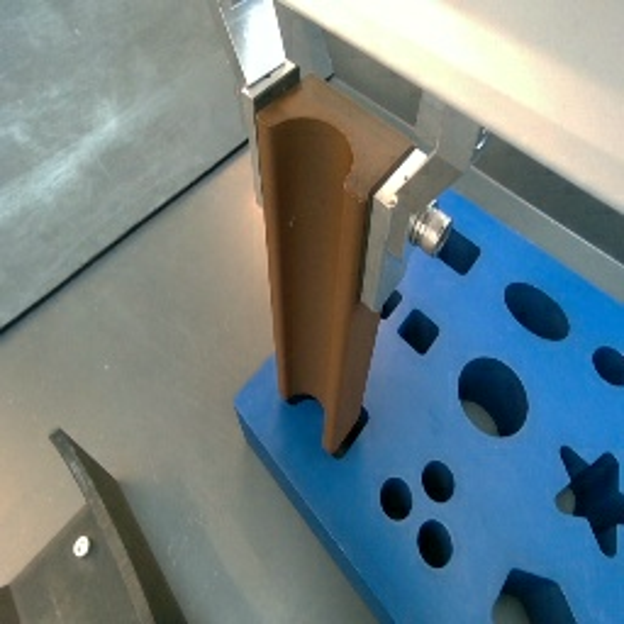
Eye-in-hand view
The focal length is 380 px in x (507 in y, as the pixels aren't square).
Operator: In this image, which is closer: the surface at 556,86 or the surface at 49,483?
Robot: surface at 556,86
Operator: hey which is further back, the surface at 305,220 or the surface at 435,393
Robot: surface at 435,393
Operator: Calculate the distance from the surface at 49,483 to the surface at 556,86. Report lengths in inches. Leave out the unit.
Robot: 13.3
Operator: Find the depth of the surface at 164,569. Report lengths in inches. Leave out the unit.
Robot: 9.8
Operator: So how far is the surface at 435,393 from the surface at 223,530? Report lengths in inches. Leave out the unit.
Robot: 6.2
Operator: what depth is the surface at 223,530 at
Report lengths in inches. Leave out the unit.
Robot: 10.1
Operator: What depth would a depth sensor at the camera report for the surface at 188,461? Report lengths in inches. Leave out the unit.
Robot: 11.0
